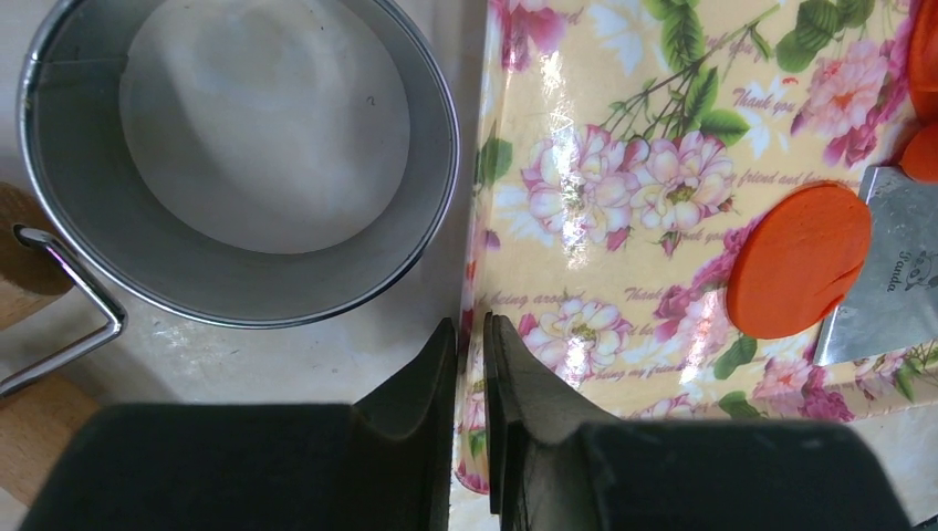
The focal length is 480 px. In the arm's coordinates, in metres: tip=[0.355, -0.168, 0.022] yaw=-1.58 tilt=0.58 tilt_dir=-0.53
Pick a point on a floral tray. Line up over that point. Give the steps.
Floral tray: at (673, 107)
Where the gripper would land: (473, 322)
Offset right in the image ≈ 0.060 m
Offset up in the image ≈ 0.065 m
Image right, in the arm's axes = (cos(yaw), sin(yaw)) = (cos(-1.58), sin(-1.58)) = (-0.009, -1.000)
Image up, in the arm's axes = (-sin(yaw), cos(yaw)) = (1.000, -0.009)
Move = offset right × image right + offset up × image up = 0.060 × (-0.009, -1.000) + 0.065 × (1.000, -0.009) = (0.064, -0.061) m
New position = tip + move = (0.355, -0.168) + (0.064, -0.061) = (0.419, -0.229) m
Length of the move = √(0.064² + (-0.061)²) = 0.088 m
Already lined up (within 0.02 m)? 0.088 ≥ 0.02, so no
